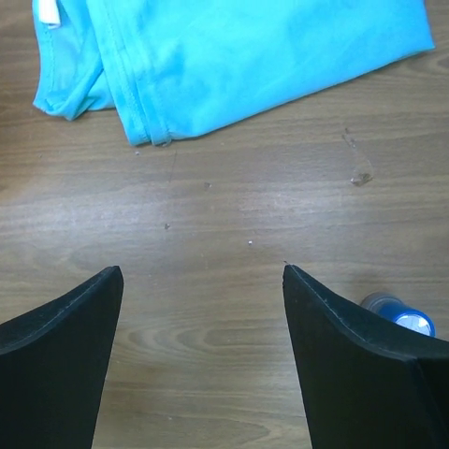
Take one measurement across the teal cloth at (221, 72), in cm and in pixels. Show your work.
True size: about 27.9 cm
Edge pixels: (40, 72), (366, 72)
Apparent size = 366 - 40 = 326 px
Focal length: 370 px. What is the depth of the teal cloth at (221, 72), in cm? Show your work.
Distance = focal length * true size / apparent size = 370 * 27.9 / 326 = 31.7 cm
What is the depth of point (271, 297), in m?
0.298
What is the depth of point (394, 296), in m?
0.276
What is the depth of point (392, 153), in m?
0.291
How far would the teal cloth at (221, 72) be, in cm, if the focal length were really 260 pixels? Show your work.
Distance = focal length * true size / apparent size = 260 * 27.9 / 326 = 22.3 cm
